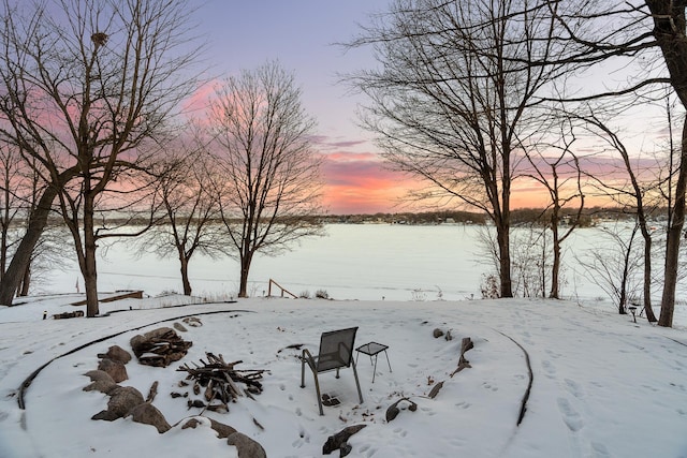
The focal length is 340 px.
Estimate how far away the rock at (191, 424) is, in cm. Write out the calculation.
Endpoints: (183, 429), (198, 419)
Real size ~ 16.8 cm
Size in pixels = sqrt((198 - 183)**2 + (429 - 419)**2) = 18 px
Depth = focal length * real size / size in pixels = 340 * 16.8 / 18 = 317.3 cm
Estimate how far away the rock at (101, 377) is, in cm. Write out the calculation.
Endpoints: (83, 374), (111, 376)
Real size ~ 32.6 cm
Size in pixels = sqrt((111 - 83)**2 + (376 - 374)**2) = 28 px
Depth = focal length * real size / size in pixels = 340 * 32.6 / 28 = 395.9 cm
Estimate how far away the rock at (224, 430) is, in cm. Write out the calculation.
Endpoints: (209, 421), (237, 431)
Real size ~ 29.8 cm
Size in pixels = sqrt((237 - 209)**2 + (431 - 421)**2) = 30 px
Depth = focal length * real size / size in pixels = 340 * 29.8 / 30 = 337.7 cm
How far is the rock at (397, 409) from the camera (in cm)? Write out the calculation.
Endpoints: (385, 418), (417, 404)
Real size ~ 37.2 cm
Size in pixels = sqrt((417 - 385)**2 + (418 - 404)**2) = 35 px
Depth = focal length * real size / size in pixels = 340 * 37.2 / 35 = 361.4 cm
